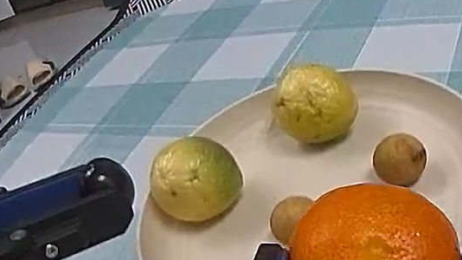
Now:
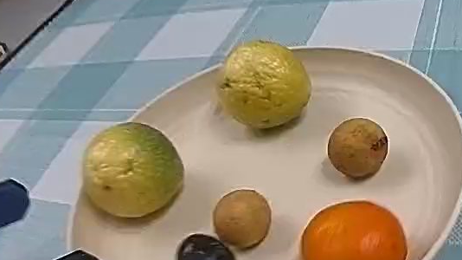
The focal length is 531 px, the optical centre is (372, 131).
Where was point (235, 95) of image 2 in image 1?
[289, 113]
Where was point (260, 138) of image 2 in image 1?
[311, 151]
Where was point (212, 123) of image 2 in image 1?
[267, 138]
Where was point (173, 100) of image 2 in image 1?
[231, 117]
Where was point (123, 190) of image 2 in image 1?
[188, 196]
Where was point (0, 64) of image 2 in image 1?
[48, 81]
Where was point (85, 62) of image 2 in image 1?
[143, 82]
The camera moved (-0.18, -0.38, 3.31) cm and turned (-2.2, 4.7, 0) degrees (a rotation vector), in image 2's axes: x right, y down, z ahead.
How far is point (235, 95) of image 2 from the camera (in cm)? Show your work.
In image 1: (289, 113)
Lens distortion: small
With the camera's turn undone = (289, 113) rotated by (2.2, -4.7, 0) degrees = (243, 92)
Parallax in x = 243 - 235 = 8 px, too small to triangulate
Estimated depth ~ 28.8 cm
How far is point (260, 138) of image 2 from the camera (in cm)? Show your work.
In image 1: (311, 151)
Lens distortion: small
With the camera's turn undone = (311, 151) rotated by (2.2, -4.7, 0) degrees = (266, 131)
Parallax in y = 131 - 138 = -7 px, too small to triangulate
Estimated depth ~ 30.8 cm
